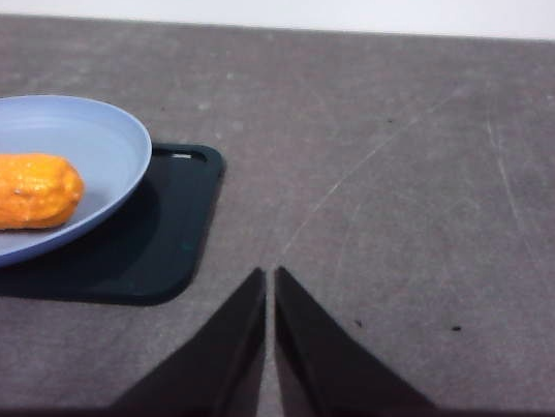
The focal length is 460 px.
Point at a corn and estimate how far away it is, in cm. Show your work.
Pixel: (2, 192)
Endpoints: (6, 154), (6, 229)
Size in pixels = 229 − 154 = 75 px
Real size ≈ 4.5 cm
Depth = focal length × real size / size in pixels = 460 × 4.5 / 75 = 27.6 cm
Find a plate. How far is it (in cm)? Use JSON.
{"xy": [84, 135], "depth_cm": 38.6}
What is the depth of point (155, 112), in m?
0.457
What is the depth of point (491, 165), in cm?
39.5
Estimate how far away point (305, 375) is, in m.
0.074
